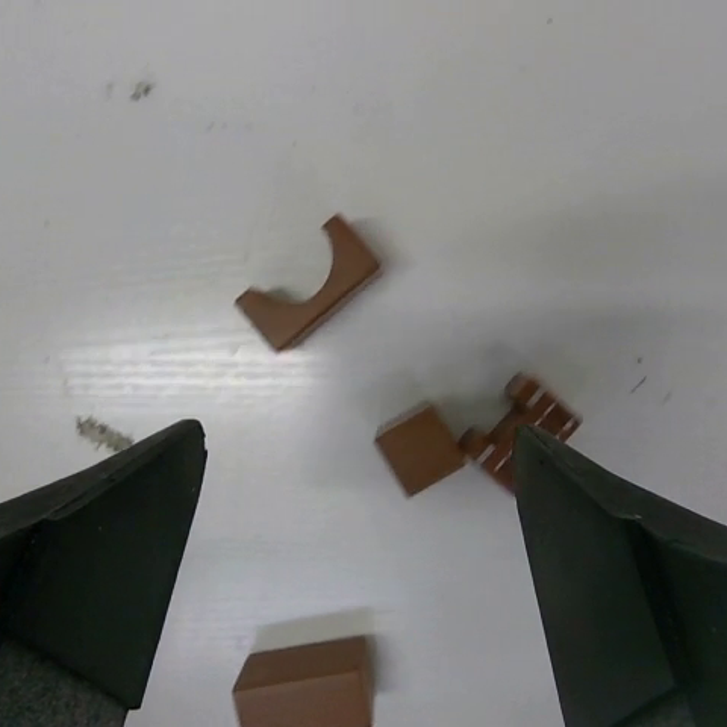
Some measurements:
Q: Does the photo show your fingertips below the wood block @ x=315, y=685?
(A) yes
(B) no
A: (B)
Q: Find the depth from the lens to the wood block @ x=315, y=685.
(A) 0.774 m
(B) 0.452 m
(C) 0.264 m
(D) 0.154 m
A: (C)
